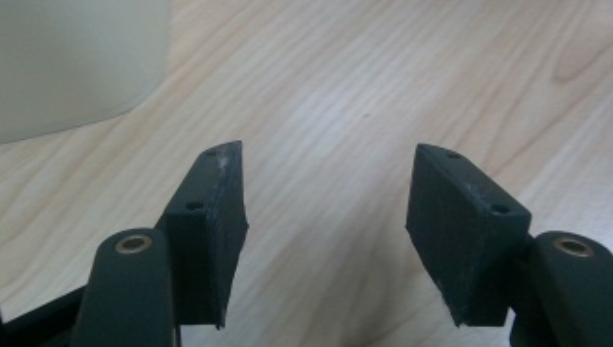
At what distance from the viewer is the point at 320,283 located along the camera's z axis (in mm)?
119

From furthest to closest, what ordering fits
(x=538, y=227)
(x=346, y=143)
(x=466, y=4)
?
(x=466, y=4) → (x=346, y=143) → (x=538, y=227)

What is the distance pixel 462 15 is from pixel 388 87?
49 mm

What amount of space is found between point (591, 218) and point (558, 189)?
0.46 inches

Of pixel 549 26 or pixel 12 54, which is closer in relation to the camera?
pixel 12 54

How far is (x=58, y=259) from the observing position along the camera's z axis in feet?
0.427

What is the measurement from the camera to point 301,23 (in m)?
0.173

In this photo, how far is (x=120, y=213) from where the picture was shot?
0.447 feet

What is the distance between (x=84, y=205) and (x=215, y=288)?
90mm

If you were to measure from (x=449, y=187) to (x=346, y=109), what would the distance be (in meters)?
0.077

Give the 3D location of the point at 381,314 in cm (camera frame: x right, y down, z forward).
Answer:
(2.1, 3.9, 11.3)

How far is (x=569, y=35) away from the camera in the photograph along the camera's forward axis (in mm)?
155

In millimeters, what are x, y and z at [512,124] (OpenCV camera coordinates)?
(70, -17, 138)

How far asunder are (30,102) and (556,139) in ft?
0.605

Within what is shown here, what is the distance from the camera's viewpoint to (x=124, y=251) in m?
0.064

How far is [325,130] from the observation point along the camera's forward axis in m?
0.145

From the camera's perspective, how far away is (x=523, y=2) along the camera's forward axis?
0.165 metres

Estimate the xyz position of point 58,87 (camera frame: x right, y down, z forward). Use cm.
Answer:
(-8.9, -3.1, 13.9)

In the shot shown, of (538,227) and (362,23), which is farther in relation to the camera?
(362,23)

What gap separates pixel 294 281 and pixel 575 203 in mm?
87

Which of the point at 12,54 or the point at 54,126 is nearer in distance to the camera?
the point at 12,54

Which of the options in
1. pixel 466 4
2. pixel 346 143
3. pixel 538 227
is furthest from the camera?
pixel 466 4

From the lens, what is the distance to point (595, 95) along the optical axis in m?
0.141
